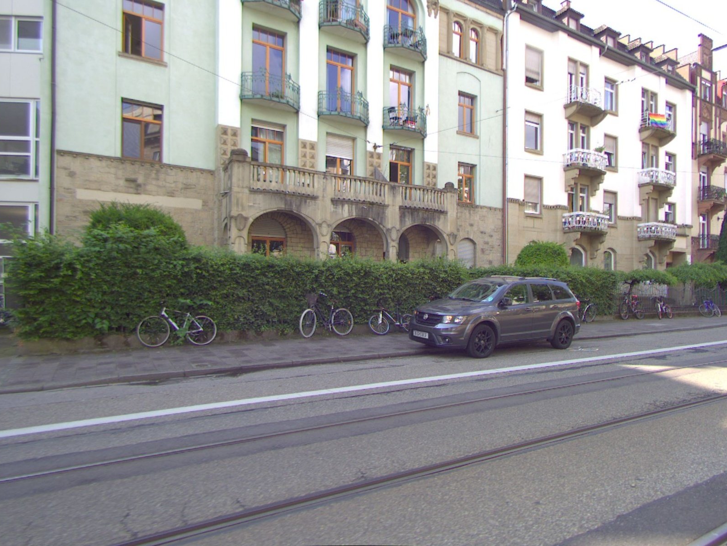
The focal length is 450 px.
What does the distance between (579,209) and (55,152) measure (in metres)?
24.7

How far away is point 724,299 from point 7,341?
112 feet

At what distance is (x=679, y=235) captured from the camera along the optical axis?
3336 cm

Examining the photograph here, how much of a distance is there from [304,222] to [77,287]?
31.1 feet

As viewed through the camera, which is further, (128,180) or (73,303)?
(128,180)

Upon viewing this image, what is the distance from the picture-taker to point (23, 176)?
16.4 meters

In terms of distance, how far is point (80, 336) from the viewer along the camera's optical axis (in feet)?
30.2

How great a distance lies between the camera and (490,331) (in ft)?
32.8

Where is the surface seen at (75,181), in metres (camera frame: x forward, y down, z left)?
(14.22, -2.80, 9.17)

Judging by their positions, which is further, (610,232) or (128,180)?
(610,232)

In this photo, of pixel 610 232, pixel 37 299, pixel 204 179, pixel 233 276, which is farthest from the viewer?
pixel 610 232

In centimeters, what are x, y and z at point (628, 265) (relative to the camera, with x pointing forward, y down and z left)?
(2408, -40, -1421)

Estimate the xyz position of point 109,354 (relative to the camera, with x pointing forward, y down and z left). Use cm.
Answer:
(850, 149, 486)

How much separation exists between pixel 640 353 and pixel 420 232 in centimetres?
1196

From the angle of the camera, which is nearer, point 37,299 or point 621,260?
point 37,299

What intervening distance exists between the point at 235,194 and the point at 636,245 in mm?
27157

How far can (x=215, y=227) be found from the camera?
52.4 feet

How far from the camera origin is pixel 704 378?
7036mm

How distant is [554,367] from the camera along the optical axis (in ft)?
26.1

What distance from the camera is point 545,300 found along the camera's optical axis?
1085cm

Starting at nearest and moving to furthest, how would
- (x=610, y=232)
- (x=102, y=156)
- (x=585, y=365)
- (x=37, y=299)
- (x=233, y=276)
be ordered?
1. (x=585, y=365)
2. (x=37, y=299)
3. (x=233, y=276)
4. (x=102, y=156)
5. (x=610, y=232)

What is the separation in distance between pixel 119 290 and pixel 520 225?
21.0 meters

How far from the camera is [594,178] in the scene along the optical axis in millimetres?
27084
